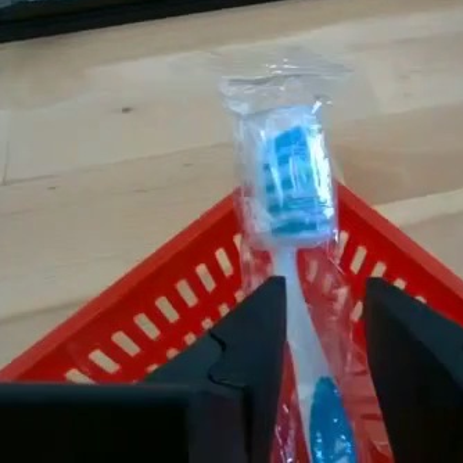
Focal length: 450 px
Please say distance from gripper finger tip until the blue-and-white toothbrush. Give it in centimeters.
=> 2.5 cm
